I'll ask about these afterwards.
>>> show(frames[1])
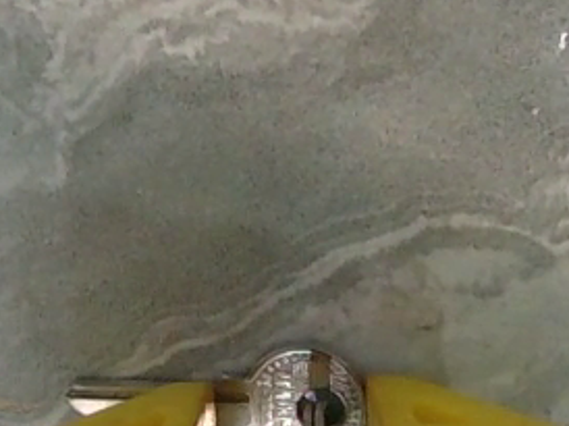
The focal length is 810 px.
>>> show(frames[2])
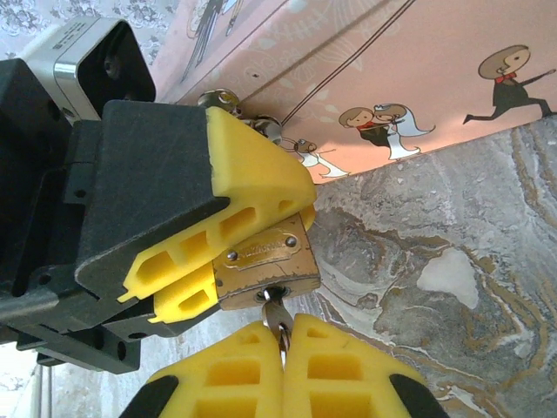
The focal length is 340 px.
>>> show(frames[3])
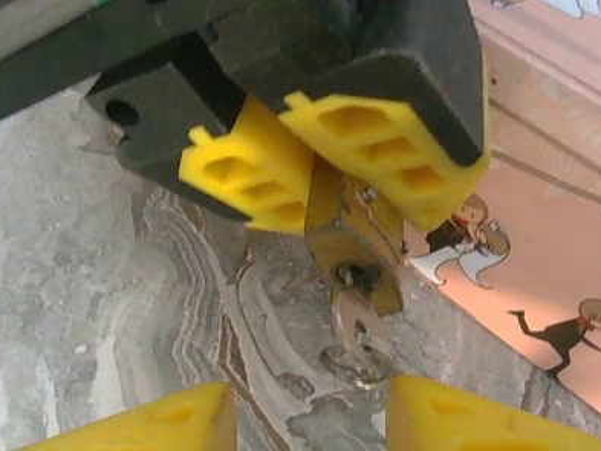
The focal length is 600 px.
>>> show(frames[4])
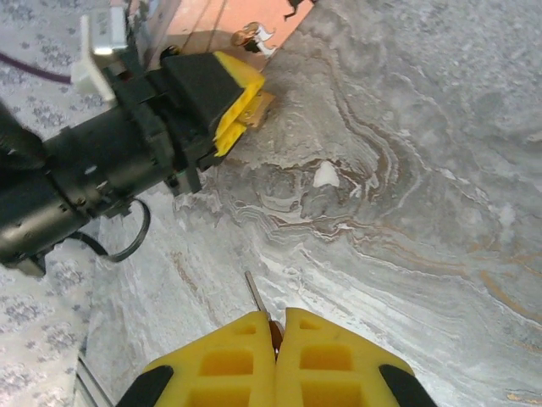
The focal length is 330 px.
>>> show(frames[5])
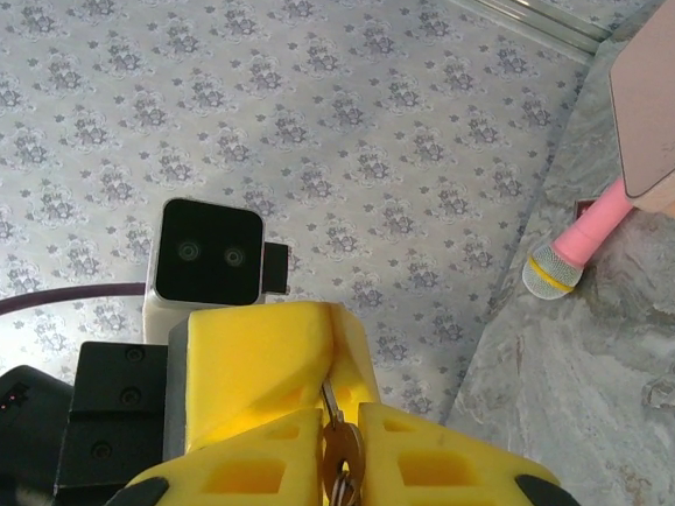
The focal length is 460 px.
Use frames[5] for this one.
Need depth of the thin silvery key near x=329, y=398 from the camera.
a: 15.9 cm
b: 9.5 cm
b: 9.5 cm
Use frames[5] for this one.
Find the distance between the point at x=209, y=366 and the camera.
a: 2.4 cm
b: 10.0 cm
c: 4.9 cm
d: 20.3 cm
b: 10.0 cm
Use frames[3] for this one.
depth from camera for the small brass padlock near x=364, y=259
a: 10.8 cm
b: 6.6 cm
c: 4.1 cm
a: 10.8 cm
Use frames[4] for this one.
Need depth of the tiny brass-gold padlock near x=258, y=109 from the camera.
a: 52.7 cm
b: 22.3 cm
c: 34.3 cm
b: 22.3 cm
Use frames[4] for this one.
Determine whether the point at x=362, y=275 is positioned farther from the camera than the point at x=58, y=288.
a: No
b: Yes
a: No
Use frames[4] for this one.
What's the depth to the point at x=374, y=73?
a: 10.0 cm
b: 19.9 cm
b: 19.9 cm
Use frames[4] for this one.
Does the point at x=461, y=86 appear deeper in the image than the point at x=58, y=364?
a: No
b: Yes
a: No
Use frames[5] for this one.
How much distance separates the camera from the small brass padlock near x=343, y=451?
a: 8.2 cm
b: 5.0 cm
a: 8.2 cm
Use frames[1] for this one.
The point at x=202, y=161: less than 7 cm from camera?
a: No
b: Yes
a: No
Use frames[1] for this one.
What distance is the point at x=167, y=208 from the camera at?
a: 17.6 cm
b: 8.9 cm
b: 8.9 cm
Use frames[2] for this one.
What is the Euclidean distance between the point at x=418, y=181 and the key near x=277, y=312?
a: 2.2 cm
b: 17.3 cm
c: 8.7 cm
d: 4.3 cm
c: 8.7 cm
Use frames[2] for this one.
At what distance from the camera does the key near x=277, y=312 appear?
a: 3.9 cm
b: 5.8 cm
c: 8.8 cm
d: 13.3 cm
c: 8.8 cm
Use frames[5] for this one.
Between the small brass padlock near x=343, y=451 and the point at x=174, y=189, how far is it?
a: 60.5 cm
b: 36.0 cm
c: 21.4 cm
a: 60.5 cm
